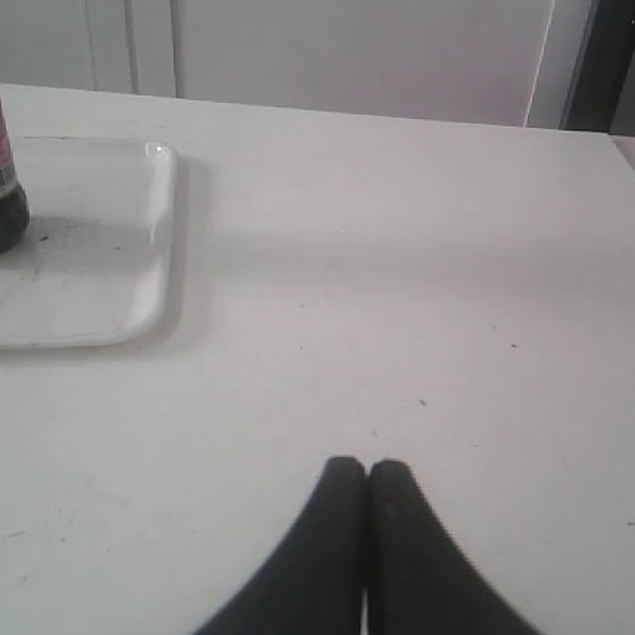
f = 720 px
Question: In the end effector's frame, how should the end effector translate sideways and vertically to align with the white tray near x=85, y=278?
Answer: 16.7 cm to the left / 5.9 cm down

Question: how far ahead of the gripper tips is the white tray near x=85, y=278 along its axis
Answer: 32.7 cm

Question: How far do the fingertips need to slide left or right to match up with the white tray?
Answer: 16.7 cm to the left

